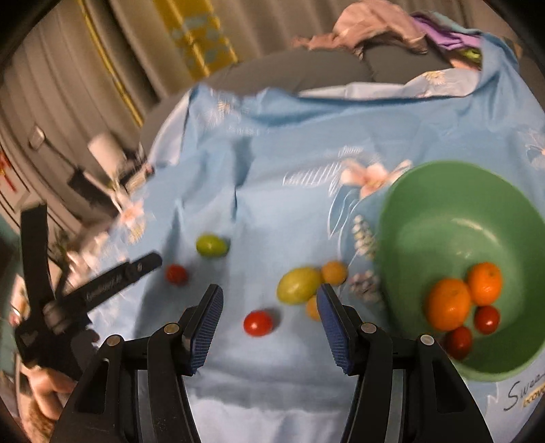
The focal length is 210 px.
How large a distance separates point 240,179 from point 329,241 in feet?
0.61

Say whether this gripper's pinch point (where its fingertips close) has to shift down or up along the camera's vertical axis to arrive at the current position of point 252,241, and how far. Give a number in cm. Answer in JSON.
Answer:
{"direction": "up", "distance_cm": 2.8}

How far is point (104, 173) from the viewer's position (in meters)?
1.03

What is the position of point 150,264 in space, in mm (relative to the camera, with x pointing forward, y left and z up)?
(180, 118, -29)

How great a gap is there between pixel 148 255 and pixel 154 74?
98.9 centimetres

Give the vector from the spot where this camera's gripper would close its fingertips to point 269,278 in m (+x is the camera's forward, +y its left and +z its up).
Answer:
(0.102, 0.003, -0.013)

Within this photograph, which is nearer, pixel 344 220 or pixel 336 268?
pixel 336 268

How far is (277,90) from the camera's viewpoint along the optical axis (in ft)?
1.39

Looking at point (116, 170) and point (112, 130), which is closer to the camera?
point (116, 170)

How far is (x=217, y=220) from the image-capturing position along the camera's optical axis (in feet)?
1.02

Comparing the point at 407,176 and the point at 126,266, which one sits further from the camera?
the point at 407,176

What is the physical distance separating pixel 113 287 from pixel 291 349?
156 mm

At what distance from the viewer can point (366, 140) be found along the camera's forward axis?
0.33 m

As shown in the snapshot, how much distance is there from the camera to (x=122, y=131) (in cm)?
90.2

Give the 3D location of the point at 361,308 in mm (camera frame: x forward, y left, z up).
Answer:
(151, -73, -59)

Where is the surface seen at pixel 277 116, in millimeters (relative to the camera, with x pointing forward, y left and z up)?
(464, -13, 292)

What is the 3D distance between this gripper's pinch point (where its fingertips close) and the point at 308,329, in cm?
7.8

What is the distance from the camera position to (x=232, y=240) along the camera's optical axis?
289 millimetres

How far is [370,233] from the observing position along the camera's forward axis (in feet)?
0.62

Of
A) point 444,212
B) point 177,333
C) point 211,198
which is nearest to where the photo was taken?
point 177,333

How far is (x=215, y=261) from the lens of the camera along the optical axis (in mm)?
275

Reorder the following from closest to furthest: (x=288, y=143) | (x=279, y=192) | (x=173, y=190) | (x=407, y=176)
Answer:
(x=407, y=176) < (x=279, y=192) < (x=288, y=143) < (x=173, y=190)

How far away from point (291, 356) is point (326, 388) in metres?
0.05

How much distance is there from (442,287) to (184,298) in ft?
0.93

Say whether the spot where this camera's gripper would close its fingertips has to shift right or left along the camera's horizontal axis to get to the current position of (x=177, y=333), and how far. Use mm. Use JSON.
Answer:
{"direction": "left", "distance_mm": 38}

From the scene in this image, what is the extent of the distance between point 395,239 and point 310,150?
250 millimetres

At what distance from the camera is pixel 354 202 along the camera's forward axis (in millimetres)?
217
